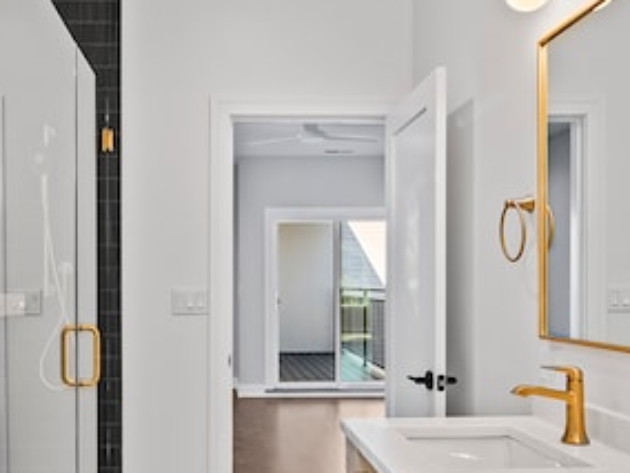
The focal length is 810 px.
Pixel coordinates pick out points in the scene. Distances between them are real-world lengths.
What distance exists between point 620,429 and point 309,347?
810cm

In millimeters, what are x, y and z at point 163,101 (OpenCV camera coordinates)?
(-685, -603, 3612)

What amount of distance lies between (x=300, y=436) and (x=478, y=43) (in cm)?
401

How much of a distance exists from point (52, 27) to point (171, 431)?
186 centimetres

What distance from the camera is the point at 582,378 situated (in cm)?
197

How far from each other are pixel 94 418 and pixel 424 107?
5.93 ft

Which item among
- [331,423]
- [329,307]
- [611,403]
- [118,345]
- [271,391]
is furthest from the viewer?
[329,307]

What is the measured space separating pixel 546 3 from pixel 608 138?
56cm

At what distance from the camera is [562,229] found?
2.25 meters

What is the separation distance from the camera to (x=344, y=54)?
3.74 meters

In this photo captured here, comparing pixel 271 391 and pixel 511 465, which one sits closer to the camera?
pixel 511 465

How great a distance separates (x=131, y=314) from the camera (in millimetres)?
3539

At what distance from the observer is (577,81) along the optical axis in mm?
2170

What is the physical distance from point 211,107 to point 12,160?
5.66 feet

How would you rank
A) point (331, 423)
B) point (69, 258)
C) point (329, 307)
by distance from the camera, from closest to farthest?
1. point (69, 258)
2. point (331, 423)
3. point (329, 307)

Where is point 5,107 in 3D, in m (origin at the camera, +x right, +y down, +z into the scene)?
(-0.75, -0.31, 1.91)

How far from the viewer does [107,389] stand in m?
3.50

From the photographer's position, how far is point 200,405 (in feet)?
11.7

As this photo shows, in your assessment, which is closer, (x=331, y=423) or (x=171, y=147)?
(x=171, y=147)

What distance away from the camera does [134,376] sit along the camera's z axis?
3531mm

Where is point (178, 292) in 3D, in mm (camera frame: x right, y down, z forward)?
(-614, 249, 3569)

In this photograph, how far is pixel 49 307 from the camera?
2.44 meters
